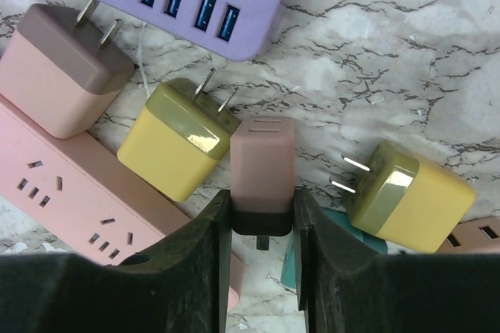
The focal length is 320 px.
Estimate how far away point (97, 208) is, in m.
0.156
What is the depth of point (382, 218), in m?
0.146
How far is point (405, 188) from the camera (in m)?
0.140
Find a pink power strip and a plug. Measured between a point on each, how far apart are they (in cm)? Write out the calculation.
Pink power strip: pixel (63, 180), depth ~ 15.2 cm
Plug: pixel (63, 72), depth ~ 13.5 cm
Difference across the image ~ 4.8 cm
Depth difference = 15.2 - 13.5 = 1.7 cm
Straight-line distance = sqrt(difference across the image**2 + depth difference**2) = sqrt(4.8**2 + 1.7**2) = 5.1 cm
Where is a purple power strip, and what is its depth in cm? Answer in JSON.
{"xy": [221, 11], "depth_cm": 11.9}
